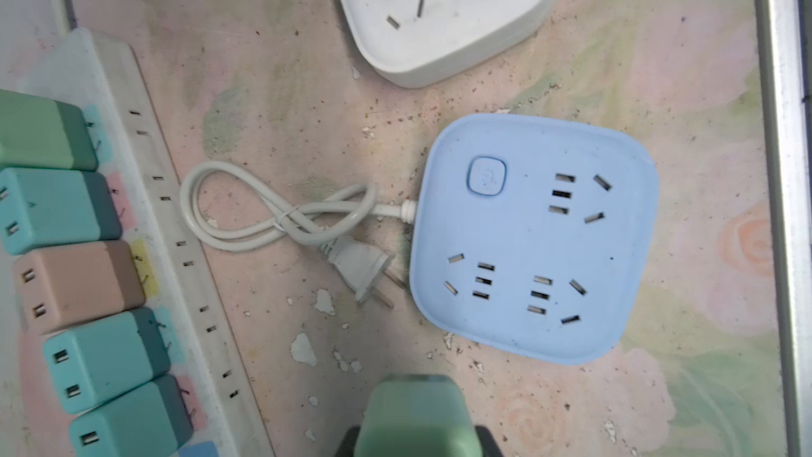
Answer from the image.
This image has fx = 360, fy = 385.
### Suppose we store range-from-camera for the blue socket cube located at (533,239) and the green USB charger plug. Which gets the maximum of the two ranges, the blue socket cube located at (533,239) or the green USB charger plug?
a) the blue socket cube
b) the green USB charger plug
a) the blue socket cube

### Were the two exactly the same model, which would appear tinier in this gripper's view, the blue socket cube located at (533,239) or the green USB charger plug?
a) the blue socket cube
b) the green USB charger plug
a) the blue socket cube

